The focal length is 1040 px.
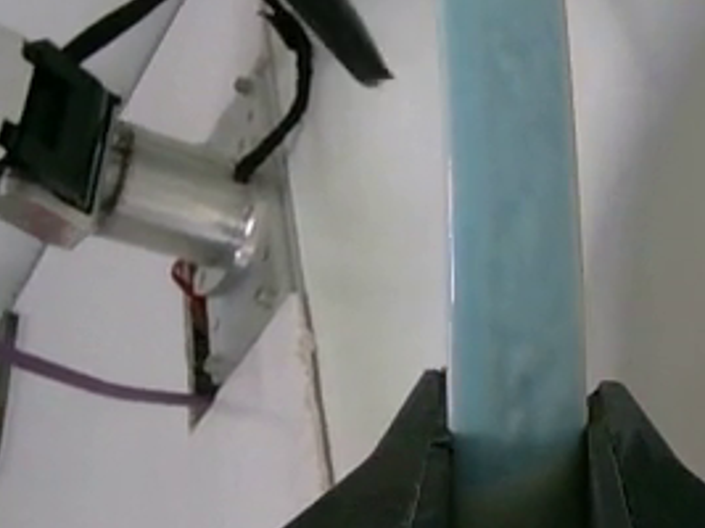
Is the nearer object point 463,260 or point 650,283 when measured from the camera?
point 463,260

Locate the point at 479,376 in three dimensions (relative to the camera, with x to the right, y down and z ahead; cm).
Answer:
(1.4, 1.3, 11.6)

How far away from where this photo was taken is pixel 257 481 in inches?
20.77

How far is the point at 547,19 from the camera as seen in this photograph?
127mm

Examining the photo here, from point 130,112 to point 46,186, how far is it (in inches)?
15.01

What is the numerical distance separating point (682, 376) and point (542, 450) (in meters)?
0.201

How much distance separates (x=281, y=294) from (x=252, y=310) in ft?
0.096

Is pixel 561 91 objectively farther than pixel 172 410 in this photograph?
No

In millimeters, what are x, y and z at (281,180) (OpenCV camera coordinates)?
(-38, -47, 609)

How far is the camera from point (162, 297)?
72.4 centimetres

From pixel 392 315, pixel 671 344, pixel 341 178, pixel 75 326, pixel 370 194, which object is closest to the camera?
pixel 671 344

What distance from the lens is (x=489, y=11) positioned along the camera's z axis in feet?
0.412

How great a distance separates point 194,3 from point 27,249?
14.43 inches

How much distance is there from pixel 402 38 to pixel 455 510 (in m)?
0.452

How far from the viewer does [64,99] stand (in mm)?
555

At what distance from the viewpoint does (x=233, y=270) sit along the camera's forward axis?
610 millimetres

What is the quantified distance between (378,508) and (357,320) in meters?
0.391

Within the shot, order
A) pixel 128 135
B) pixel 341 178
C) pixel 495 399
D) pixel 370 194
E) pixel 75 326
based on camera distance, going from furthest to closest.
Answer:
pixel 75 326
pixel 128 135
pixel 341 178
pixel 370 194
pixel 495 399

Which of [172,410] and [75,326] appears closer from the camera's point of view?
[172,410]

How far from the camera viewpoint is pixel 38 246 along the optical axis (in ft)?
3.577

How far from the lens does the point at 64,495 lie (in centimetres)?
80.3

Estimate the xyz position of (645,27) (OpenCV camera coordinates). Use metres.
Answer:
(0.104, -0.084, 0.357)

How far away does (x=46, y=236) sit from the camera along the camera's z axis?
23.03 inches
